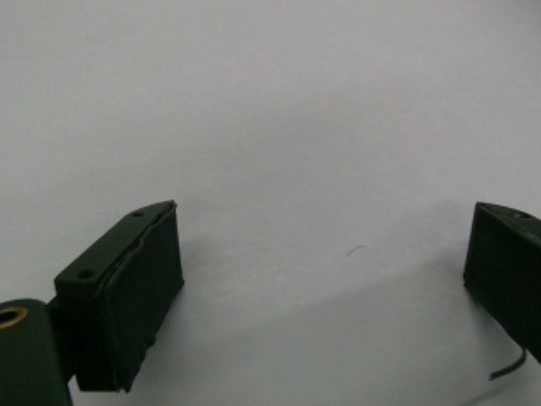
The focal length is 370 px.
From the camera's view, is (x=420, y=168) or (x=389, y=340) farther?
(x=420, y=168)

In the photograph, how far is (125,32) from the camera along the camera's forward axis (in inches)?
6.00

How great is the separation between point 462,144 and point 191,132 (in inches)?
3.59

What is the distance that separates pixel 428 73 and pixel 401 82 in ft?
0.038

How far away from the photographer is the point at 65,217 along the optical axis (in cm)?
11.6

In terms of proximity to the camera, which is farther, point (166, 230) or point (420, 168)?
point (420, 168)

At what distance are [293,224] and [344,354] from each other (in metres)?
0.039

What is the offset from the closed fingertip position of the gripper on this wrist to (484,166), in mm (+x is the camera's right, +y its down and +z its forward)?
(53, -19, 1)

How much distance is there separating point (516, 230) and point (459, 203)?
3.9cm

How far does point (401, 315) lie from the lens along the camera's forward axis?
3.78 inches

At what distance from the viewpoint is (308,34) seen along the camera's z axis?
0.479ft

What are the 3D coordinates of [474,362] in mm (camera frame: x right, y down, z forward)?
(49, 38, 85)

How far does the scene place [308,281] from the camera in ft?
0.334

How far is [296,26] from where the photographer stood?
149 millimetres

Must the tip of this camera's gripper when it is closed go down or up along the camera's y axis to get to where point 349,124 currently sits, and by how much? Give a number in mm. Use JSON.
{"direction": "up", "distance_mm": 35}

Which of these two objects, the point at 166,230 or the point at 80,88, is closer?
the point at 166,230

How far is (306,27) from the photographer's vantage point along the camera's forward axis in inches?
5.81

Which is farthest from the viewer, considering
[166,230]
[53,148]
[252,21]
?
[252,21]

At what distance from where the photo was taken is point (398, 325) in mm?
95

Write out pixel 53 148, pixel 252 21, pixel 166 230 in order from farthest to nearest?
pixel 252 21 → pixel 53 148 → pixel 166 230

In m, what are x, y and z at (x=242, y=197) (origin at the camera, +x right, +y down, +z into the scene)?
(-0.008, -0.002, 0.115)

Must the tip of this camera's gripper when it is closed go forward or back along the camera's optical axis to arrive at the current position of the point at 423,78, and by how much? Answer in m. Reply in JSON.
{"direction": "forward", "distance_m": 0.019}

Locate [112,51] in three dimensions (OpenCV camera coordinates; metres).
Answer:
(-0.062, -0.060, 0.148)

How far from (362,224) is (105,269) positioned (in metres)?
0.071

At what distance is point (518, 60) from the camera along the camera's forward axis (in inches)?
5.26

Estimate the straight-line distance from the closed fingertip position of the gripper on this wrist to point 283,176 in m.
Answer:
0.020
